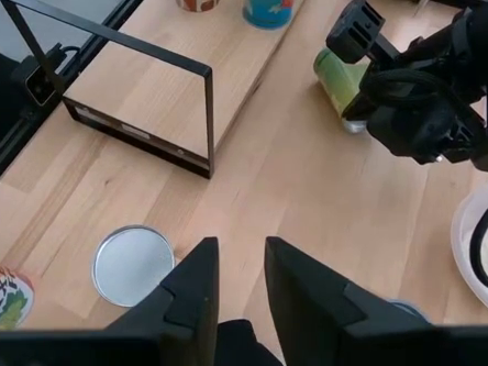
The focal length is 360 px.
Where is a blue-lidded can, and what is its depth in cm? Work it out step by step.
Pixel: (264, 18)
Opposite edges: (243, 13), (291, 13)
Size in the image = 291 − 243 = 48 px
Physical size ≈ 6.2 cm
Distance = focal length × physical size ÷ size in the image = 360 × 6.2 ÷ 48 = 46.5 cm
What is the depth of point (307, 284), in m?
0.07
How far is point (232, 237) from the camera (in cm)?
40.0
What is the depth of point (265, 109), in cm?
47.3
